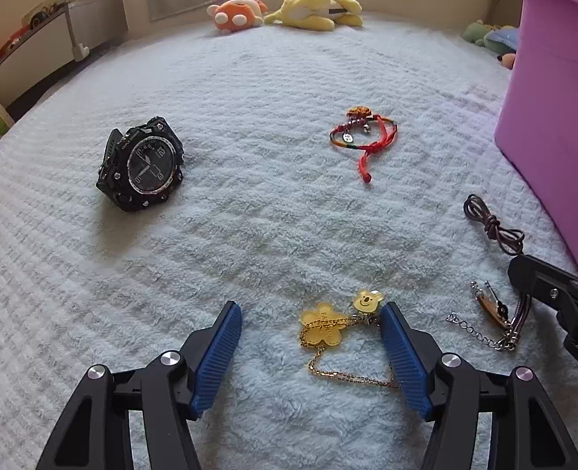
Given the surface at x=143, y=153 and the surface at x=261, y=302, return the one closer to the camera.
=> the surface at x=261, y=302
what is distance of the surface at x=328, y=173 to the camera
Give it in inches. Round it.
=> 7 in
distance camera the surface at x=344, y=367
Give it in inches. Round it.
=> 4 in
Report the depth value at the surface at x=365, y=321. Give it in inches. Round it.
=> 4 in
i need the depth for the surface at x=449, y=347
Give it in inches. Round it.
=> 4 in
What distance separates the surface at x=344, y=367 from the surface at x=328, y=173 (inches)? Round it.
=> 5 in
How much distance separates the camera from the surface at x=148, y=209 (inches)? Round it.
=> 6 in
